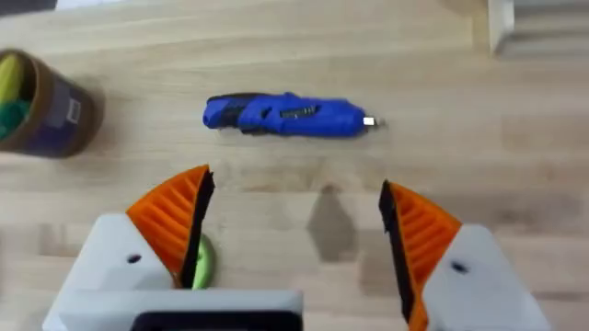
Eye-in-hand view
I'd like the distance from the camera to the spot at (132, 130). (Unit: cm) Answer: About 49.3 cm.
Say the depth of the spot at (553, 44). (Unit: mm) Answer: I'd say 370 mm.
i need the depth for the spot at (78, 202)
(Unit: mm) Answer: Roughly 489 mm.
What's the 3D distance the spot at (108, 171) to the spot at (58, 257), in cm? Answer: That's roughly 14.0 cm.
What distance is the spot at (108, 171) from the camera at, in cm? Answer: 48.8 cm, roughly.
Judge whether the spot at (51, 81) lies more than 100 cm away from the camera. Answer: no
